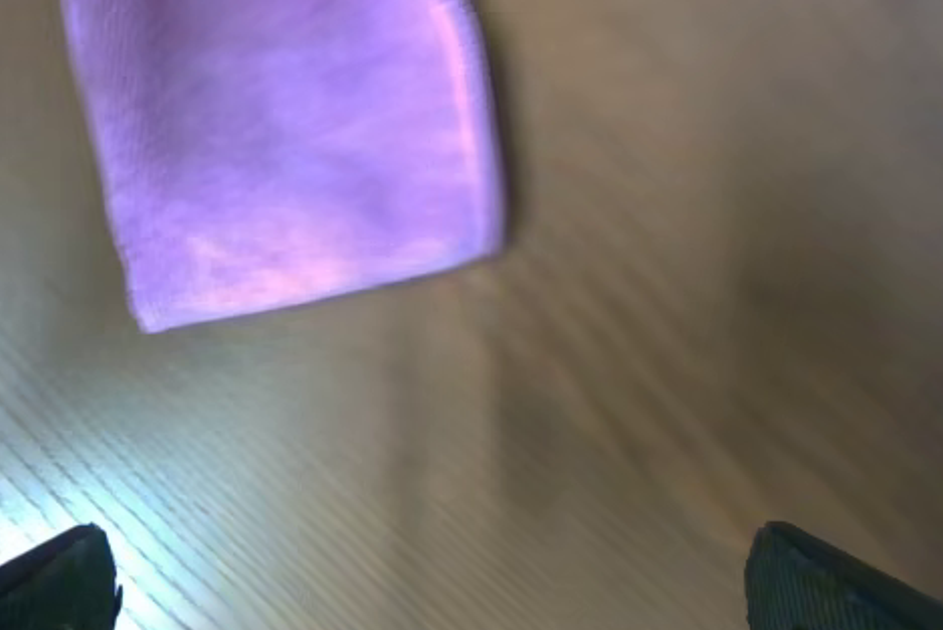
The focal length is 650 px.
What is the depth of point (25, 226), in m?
0.248
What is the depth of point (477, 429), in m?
0.257
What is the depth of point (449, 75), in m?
0.226
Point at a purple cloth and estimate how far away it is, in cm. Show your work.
Position in the image: (286, 93)
Opposite edges: (98, 157), (487, 83)
Span in pixels = sqrt((487 - 98)**2 + (157 - 83)**2) = 396 px
Physical span ~ 14.1 cm
Distance = focal length * physical span / span in pixels = 650 * 14.1 / 396 = 23.1 cm
